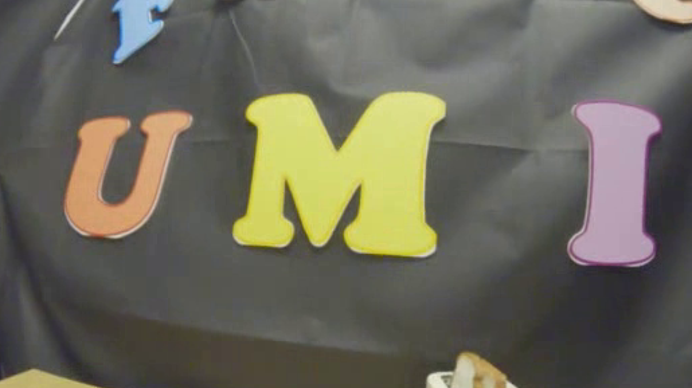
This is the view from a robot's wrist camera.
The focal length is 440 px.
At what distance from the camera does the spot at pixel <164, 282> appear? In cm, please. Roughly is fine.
76 cm
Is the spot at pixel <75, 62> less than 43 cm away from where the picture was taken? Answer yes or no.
no
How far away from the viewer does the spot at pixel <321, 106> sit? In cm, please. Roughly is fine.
79 cm
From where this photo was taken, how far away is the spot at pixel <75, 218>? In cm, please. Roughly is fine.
86 cm
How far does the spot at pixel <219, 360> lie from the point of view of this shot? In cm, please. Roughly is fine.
71 cm
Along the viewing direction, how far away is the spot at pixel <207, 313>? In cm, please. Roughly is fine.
73 cm
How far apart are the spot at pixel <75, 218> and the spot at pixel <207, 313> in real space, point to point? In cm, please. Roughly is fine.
43 cm
